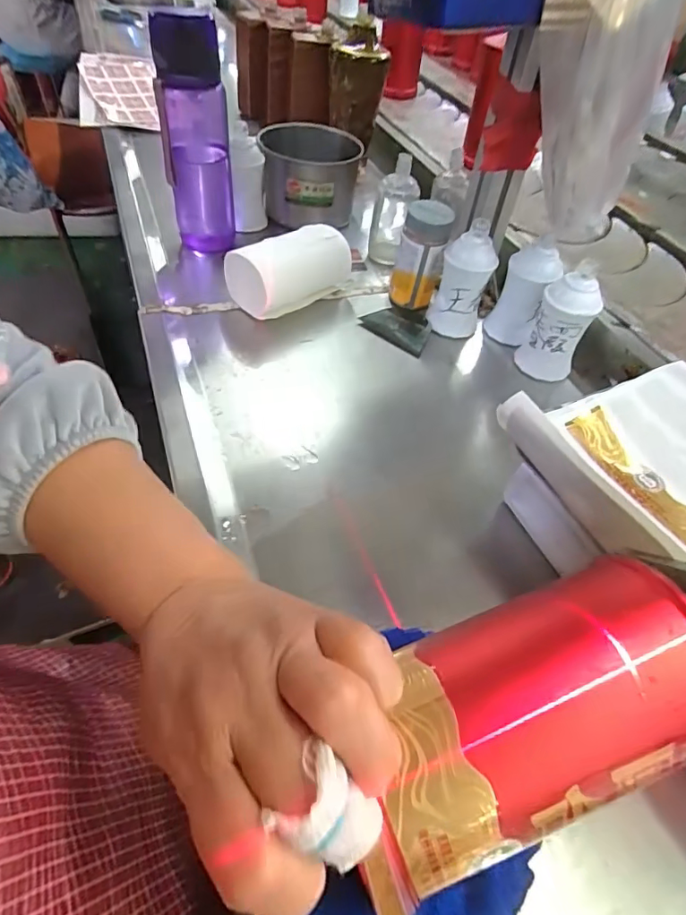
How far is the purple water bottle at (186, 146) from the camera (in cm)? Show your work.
Edges: (178, 9), (213, 254)
True size ≈ 27.9 cm
Size in the image = √((213 − 178)² + (254 − 9)²) = 247 px
Focal length ≈ 500 px
Depth = focal length × true size ÷ size in the image = 500 × 27.9 ÷ 247 = 56.5 cm
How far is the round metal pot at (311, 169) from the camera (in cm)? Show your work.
Edges: (258, 145), (363, 146)
True size ≈ 14.7 cm
Size in the image = √((363 − 258)² + (146 − 145)²) = 105 px
Depth = focal length × true size ÷ size in the image = 500 × 14.7 ÷ 105 = 70.0 cm
